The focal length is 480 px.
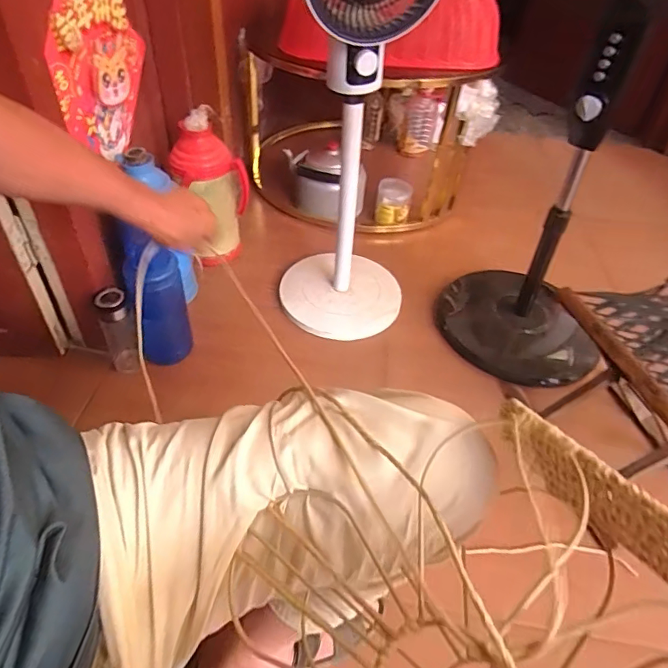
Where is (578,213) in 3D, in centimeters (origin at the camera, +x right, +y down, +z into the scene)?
(80.6, -40.6, 158.8)

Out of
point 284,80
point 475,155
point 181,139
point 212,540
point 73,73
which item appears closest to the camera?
point 212,540

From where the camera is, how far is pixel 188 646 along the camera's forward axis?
1.274 ft

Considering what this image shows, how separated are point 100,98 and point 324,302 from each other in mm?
644

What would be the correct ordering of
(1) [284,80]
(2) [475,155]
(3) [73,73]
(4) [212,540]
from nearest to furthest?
(4) [212,540] < (3) [73,73] < (1) [284,80] < (2) [475,155]

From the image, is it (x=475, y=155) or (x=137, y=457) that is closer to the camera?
(x=137, y=457)

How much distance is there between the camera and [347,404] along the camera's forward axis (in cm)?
43.2

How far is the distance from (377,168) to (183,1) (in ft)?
3.000

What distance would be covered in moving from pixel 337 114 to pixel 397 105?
30.3cm

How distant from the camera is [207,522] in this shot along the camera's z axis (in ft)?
1.272

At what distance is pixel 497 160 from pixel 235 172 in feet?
3.440

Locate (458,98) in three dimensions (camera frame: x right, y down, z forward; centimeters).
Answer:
(30.6, -58.7, 113.8)

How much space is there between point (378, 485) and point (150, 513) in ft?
0.601

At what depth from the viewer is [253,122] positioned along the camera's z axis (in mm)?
1397

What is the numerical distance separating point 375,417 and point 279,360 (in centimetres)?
68.1

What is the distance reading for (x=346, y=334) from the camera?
3.599 ft

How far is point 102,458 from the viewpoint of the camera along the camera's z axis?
40.7 cm

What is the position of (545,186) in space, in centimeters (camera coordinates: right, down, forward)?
(71.7, -50.9, 162.0)

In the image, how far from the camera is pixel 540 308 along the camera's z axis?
116.4cm

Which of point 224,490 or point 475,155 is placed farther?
point 475,155

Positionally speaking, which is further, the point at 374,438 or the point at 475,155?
the point at 475,155

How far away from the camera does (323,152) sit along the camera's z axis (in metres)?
1.344

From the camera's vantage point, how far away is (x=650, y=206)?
1648mm
